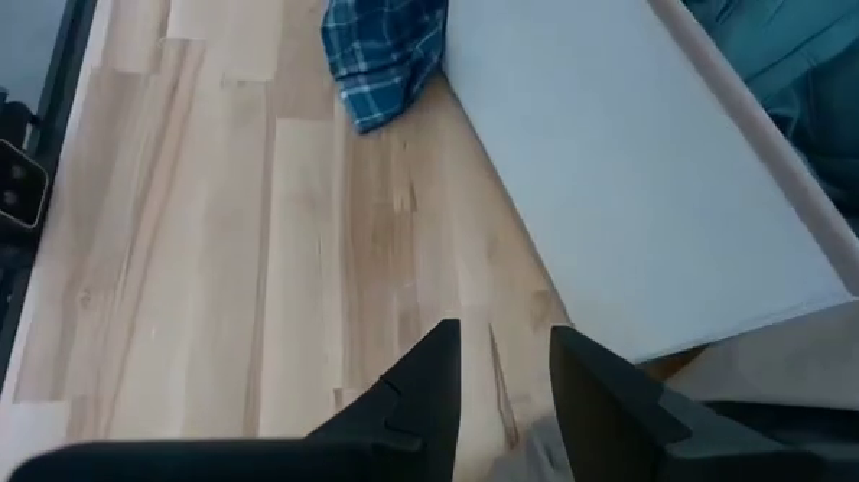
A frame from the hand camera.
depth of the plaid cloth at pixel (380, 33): 14 inches
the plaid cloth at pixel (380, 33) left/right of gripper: Left
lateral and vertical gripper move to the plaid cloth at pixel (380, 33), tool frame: 3 inches left, then 4 inches up
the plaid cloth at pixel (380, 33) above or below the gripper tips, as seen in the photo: Above
